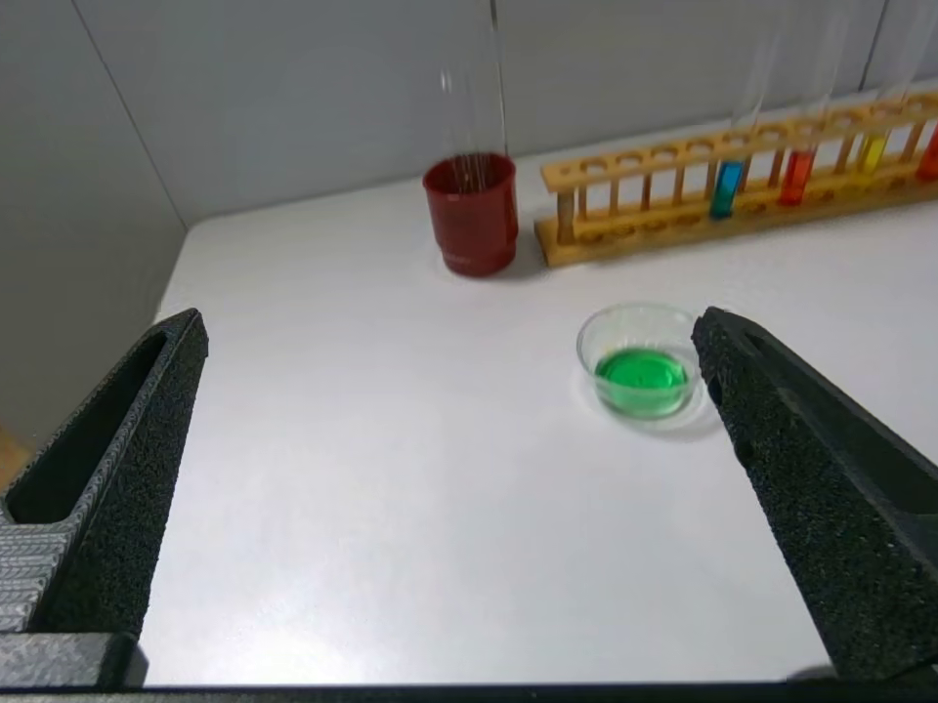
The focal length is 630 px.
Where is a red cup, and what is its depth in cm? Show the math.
Position in the image: (470, 211)
Endpoints: (467, 156), (474, 275)
Size in the image = √((474 − 467)² + (275 − 156)²) = 119 px
True size ≈ 11.0 cm
Distance from the camera = focal length × true size / size in the image = 630 × 11.0 / 119 = 58.2 cm
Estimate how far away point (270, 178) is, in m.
0.751
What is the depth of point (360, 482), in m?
0.441
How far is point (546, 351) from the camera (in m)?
0.498
